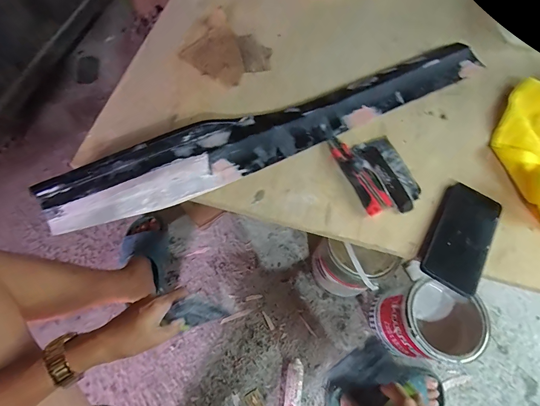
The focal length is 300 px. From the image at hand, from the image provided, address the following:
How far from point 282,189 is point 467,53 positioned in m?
0.472

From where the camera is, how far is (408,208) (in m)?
0.464

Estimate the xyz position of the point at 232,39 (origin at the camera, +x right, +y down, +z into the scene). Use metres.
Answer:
(-0.071, -0.306, 0.567)

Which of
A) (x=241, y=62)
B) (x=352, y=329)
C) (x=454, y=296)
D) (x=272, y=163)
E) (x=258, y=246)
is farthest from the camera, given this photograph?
(x=258, y=246)

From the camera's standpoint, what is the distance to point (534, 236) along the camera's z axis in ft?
1.512

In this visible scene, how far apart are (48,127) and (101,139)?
0.652 metres

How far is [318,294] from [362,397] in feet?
1.110

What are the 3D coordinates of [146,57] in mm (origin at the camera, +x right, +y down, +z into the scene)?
(-220, -259, 538)

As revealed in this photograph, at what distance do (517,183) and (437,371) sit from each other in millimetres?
511

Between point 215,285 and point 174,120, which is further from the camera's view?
point 215,285

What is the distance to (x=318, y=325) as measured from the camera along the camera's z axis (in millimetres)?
767

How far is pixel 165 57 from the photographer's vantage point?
557mm

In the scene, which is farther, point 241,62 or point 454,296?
point 454,296

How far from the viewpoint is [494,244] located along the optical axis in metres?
0.451

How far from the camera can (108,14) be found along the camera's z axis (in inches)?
47.28

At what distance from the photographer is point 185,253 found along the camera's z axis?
2.734 ft

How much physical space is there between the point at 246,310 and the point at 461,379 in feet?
1.810

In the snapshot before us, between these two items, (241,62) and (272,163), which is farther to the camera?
(241,62)

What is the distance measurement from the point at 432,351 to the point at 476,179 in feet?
1.078

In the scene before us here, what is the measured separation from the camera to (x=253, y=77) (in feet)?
1.769

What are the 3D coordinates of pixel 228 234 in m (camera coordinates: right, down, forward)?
(-0.119, 0.089, 0.854)

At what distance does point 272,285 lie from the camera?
79.9 cm

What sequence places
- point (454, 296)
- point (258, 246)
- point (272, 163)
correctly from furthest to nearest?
1. point (258, 246)
2. point (454, 296)
3. point (272, 163)
